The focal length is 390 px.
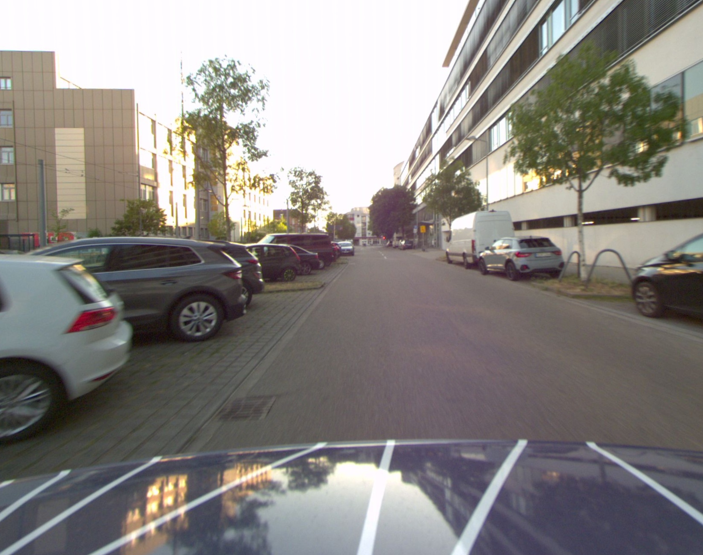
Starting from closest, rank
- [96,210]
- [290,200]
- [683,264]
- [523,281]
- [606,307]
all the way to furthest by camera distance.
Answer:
[683,264] → [606,307] → [523,281] → [290,200] → [96,210]

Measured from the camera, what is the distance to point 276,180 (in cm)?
1239

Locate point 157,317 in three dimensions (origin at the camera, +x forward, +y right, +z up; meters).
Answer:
(6.03, -2.75, -0.56)

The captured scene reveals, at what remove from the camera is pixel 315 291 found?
12.8 m

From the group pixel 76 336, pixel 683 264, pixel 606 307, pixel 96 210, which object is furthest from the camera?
pixel 96 210

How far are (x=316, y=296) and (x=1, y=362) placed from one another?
876 cm

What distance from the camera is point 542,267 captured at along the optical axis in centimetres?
1156

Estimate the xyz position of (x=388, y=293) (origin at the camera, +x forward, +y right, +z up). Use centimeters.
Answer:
(1177, 119, -47)

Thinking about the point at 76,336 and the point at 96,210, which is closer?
the point at 76,336

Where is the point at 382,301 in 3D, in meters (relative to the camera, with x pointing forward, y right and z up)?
(10.59, 0.91, -0.63)

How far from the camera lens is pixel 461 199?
2419 cm

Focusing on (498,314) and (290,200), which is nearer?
(498,314)

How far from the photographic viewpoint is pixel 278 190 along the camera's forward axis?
42.0ft

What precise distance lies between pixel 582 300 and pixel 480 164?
25964 millimetres

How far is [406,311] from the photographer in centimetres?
879

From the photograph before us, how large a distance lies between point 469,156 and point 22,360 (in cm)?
3692

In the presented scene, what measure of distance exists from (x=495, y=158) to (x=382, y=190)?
33.2 m

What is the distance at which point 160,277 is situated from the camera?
20.1ft

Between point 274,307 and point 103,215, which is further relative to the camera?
point 103,215

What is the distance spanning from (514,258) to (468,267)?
5535 mm

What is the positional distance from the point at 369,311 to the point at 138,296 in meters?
4.81

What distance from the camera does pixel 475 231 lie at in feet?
53.0

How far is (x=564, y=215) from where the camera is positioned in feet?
59.2
